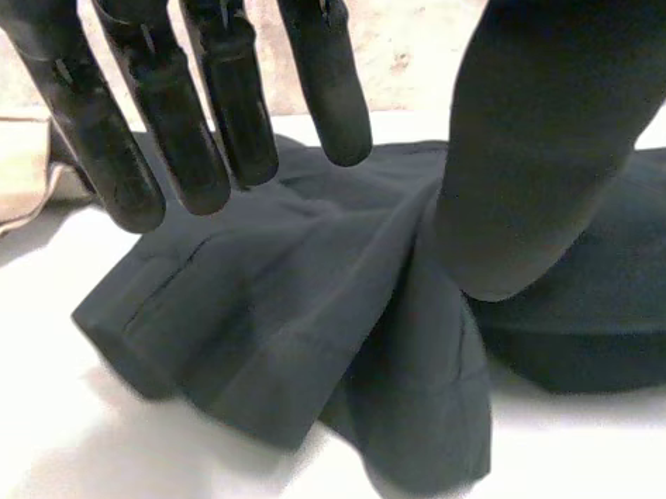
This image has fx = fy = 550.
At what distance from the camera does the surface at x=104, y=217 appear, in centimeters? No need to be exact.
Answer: 38
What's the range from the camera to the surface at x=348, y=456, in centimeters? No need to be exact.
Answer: 19
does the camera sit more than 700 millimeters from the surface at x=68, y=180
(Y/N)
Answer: N
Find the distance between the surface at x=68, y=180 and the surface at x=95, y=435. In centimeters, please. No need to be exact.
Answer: 23
